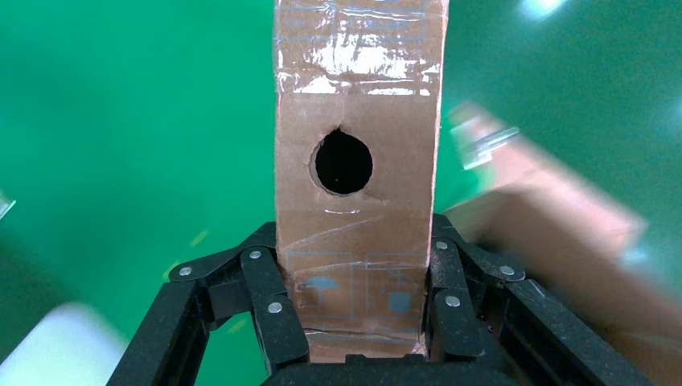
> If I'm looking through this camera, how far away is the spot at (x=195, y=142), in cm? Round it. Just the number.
44
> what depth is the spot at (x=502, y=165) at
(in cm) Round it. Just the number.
49
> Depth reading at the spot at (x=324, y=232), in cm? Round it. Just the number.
11
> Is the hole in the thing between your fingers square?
No, it's round.
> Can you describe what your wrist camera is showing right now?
My black gripper is at the bottom of the view, with a brown piece that has a round hole and shiny clear tape between its fingers. Behind it is a green surface, with a blurry brown object on the right and a blurry white object in the lower left corner.
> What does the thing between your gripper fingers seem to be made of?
Cardboard, with clear tape on it.
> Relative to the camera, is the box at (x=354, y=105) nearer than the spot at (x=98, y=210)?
yes
